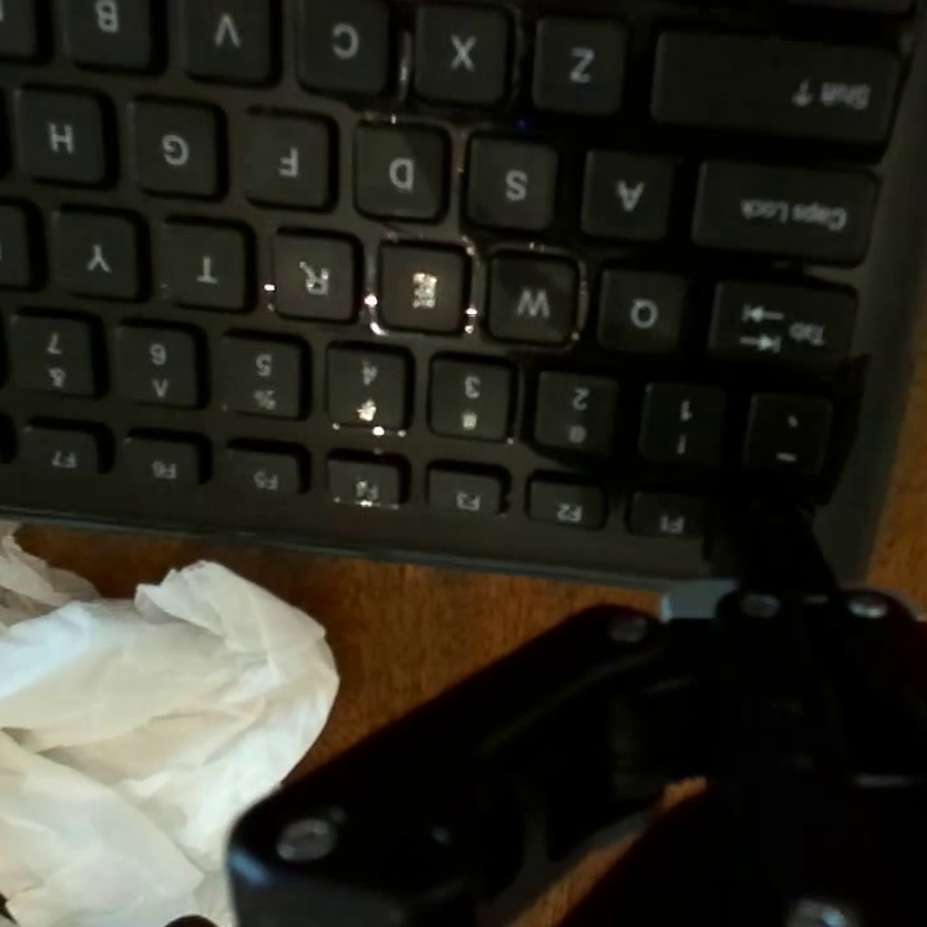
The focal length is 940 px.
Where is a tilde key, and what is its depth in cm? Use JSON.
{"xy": [800, 446], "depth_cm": 16.8}
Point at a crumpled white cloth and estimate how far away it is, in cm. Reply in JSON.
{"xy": [63, 697], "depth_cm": 20.3}
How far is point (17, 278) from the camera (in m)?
0.164
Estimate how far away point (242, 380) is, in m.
0.168
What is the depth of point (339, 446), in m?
0.175
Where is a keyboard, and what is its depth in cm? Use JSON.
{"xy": [269, 259], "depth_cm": 16.3}
